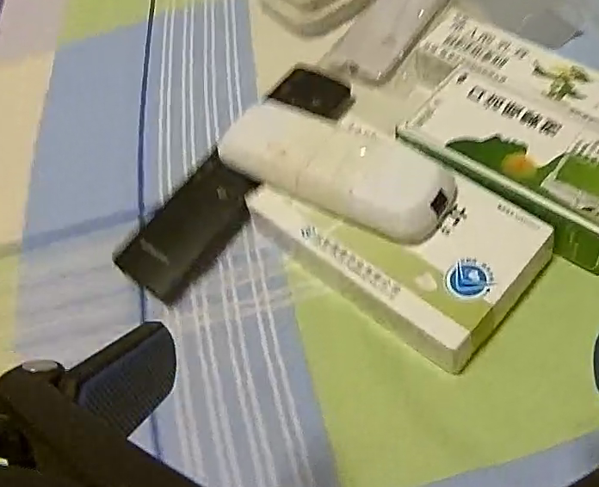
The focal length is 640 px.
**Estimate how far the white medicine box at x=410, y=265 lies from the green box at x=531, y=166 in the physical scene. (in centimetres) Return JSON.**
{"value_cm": 7.0}

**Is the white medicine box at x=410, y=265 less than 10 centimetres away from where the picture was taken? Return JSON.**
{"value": false}

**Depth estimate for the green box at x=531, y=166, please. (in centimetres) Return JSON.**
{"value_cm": 26.5}

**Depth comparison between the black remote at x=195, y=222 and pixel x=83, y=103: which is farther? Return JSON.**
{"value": "pixel x=83, y=103"}

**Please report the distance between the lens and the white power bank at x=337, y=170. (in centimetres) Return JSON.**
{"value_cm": 27.3}

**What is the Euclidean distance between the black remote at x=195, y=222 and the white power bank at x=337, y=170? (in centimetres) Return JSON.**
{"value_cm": 7.7}

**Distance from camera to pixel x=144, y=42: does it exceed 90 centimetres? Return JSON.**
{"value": false}

